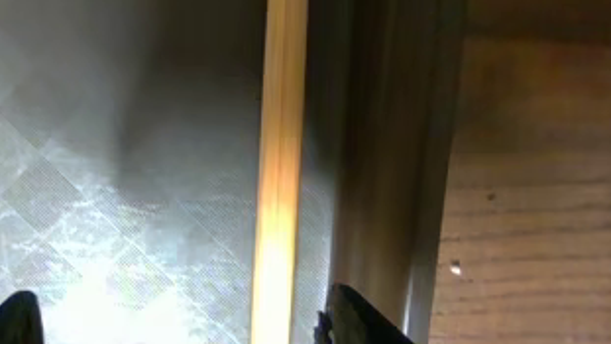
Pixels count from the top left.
<question>closer to camera: point (93, 4) or point (551, 209)?</question>
<answer>Point (93, 4).</answer>
<question>How far is point (154, 8) from me, looking through this camera, in cm? A rough figure will do. Say it as you would aloud.</question>
<answer>Eleven centimetres.</answer>
<question>How far is point (228, 207) located from point (34, 158), in cm? A rough figure will do. Say it as you would aloud.</question>
<answer>Four centimetres.</answer>
<question>What distance is point (331, 229) from the camera at, in cm? A rough figure will do. Say it as you would aloud.</question>
<answer>Thirteen centimetres.</answer>
<question>How much distance separates the camera from point (228, 207), in cm? A rough figure will do. Say it as you would aloud.</question>
<answer>Twelve centimetres.</answer>
